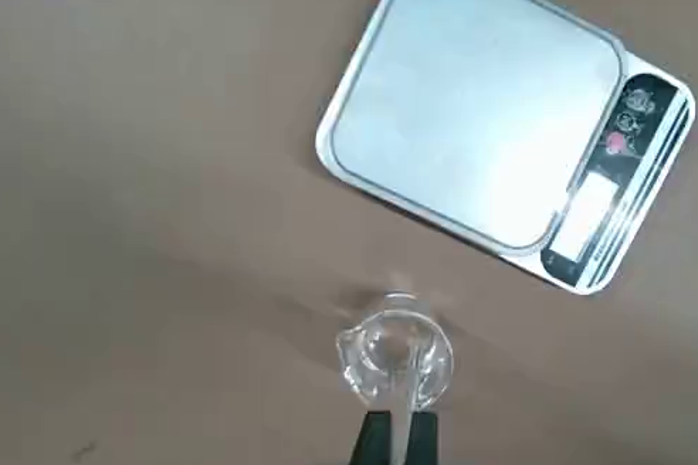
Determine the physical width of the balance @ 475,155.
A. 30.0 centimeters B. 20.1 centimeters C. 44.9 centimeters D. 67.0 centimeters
B
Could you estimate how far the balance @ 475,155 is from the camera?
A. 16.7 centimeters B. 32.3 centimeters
B
